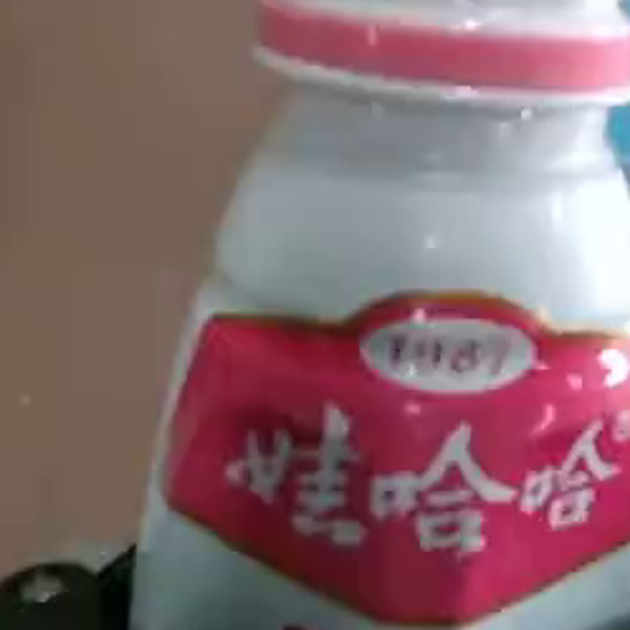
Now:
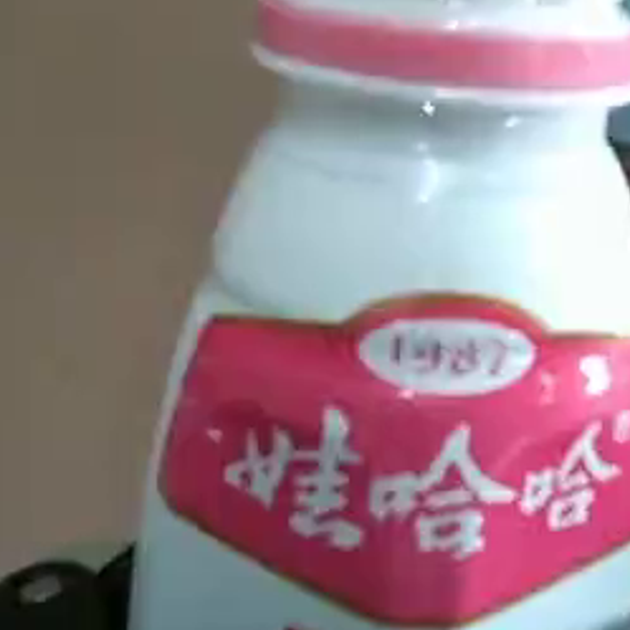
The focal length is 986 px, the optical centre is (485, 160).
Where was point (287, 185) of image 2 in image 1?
moved
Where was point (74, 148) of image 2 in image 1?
[124, 242]
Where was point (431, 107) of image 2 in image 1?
moved
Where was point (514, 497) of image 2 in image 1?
moved
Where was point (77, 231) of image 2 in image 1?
[125, 304]
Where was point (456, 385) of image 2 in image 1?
moved
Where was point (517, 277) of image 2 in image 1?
moved
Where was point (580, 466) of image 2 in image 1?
moved
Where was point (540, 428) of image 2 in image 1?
moved
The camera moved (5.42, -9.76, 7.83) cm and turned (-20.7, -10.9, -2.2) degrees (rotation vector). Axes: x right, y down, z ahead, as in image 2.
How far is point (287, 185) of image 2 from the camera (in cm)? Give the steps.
In image 1: it moved, so can't triangulate
Depth by eye ≈ 9.1 cm
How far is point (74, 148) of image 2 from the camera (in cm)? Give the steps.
In image 1: (124, 242)
Lens distortion: small
Without the rotation = (124, 242) rotated by (20.7, 10.9, 2.2) degrees = (322, -128)
Parallax in y = -128 − 148 = -276 px
Pixels from centre = -128 − 160 = -288 px
Depth = (focal length × move down − pixels from centre × move ahead) / parallax = (986 × (-9.76) − (-288) × 7.83) / (-276) = (-9623.36 − (-2255.04)) / (-276) = -7368.32 / (-276) = 26.7 cm
